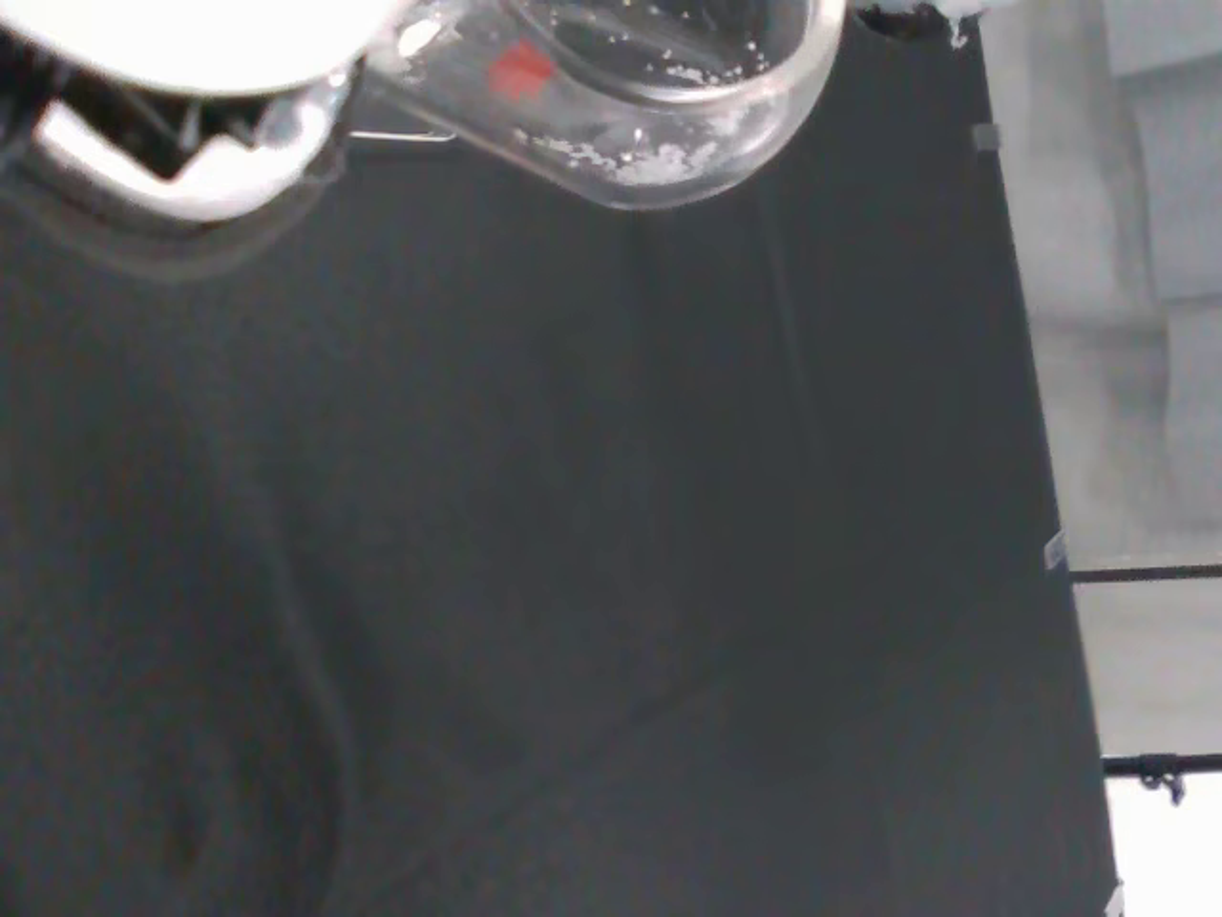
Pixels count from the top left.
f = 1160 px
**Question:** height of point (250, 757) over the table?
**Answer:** around 0.000 m

